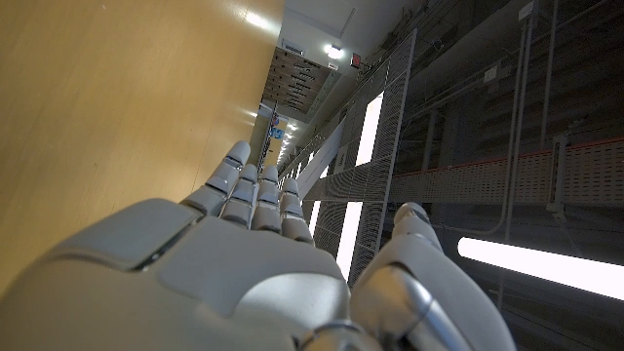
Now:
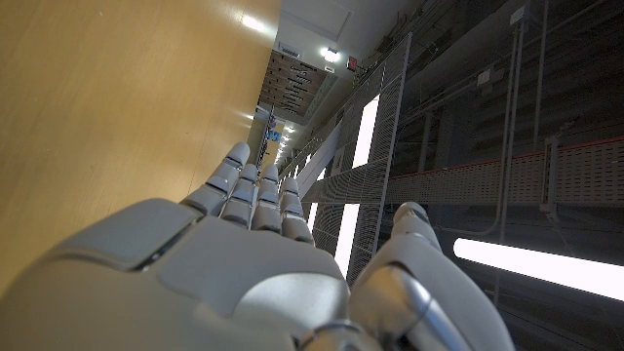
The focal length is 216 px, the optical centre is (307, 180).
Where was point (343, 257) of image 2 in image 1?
[346, 255]
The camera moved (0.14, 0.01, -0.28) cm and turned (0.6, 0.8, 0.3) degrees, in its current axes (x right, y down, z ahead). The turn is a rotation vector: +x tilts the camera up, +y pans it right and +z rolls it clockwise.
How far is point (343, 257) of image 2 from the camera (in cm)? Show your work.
Match in image 1: (346, 255)
Lens distortion: small
With the camera's turn undone = (346, 255) rotated by (-0.6, -0.8, -0.3) degrees = (343, 257)
Parallax in x = 343 − 343 = 0 px, too small to triangulate
Estimated depth ≈ 230.8 cm
